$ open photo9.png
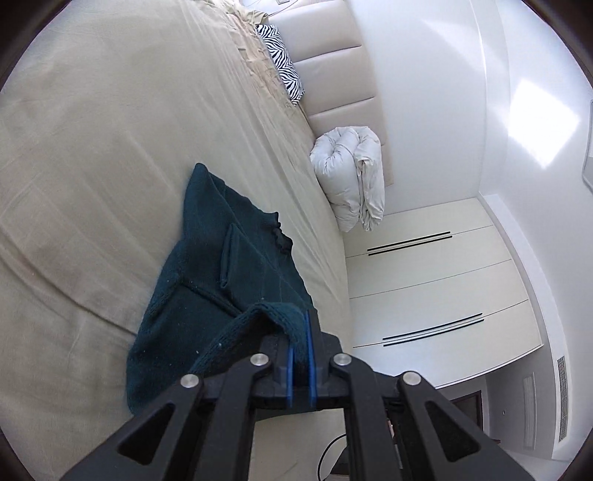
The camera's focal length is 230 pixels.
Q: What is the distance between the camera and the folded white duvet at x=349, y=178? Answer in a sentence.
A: I'd estimate 124.5 cm.
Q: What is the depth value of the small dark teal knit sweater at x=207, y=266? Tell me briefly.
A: Maybe 24.9 cm.
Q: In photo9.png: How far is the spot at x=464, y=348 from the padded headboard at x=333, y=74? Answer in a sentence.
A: It's about 237.0 cm.
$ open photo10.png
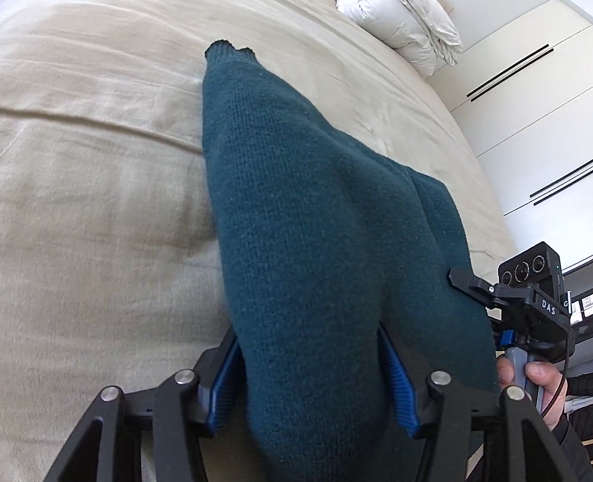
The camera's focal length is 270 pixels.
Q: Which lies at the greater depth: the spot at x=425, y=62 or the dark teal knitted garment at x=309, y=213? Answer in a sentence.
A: It's the spot at x=425, y=62.
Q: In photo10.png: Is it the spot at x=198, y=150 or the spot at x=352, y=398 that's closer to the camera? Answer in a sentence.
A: The spot at x=352, y=398 is the nearer one.
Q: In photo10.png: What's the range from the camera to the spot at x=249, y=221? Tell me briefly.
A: Looks like 9.3 cm.
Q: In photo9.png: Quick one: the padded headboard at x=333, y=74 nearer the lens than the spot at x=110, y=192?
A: no
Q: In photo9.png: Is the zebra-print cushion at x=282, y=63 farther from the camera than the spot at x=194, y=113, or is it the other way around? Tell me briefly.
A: The zebra-print cushion at x=282, y=63, I'd say.
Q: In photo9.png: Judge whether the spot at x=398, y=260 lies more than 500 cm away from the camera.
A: no
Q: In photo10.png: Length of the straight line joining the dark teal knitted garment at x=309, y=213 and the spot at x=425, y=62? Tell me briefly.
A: 144.9 cm
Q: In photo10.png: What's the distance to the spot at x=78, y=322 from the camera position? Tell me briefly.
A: Roughly 6.8 cm.
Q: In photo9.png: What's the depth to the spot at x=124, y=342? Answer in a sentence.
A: Its depth is about 13.3 cm.
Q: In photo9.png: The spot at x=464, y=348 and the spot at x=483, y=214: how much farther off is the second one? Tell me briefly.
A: Just about 51.6 cm.
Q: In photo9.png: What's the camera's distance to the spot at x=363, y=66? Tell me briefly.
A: 113.2 cm, roughly.
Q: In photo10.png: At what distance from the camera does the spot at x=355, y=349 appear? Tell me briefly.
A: Looks like 8.5 cm.
